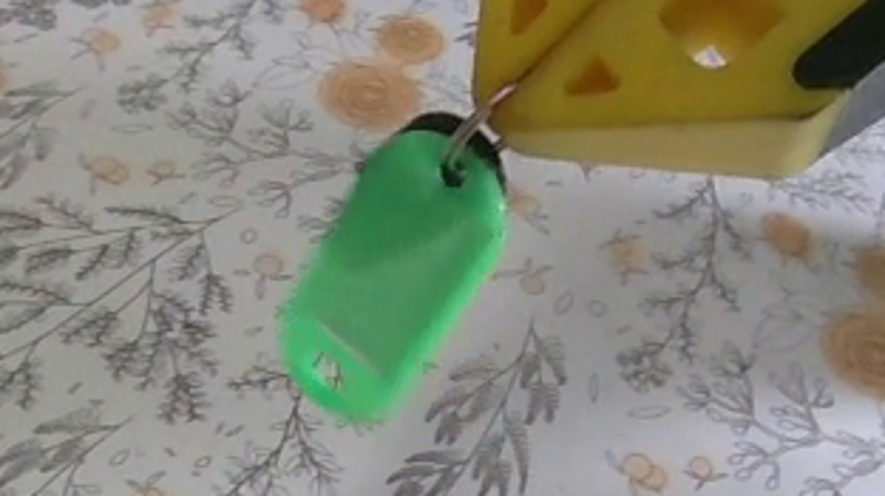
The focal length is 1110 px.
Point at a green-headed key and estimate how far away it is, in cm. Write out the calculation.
Location: (395, 273)
Opposite edges: (334, 219), (472, 297)
Size in pixels = sqrt((472 - 334)**2 + (297 - 219)**2) = 159 px
Physical size ~ 2.1 cm
Depth = focal length * physical size / size in pixels = 1110 * 2.1 / 159 = 14.7 cm
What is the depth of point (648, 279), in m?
0.382
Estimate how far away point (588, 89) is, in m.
0.126
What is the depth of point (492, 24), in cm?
12.9
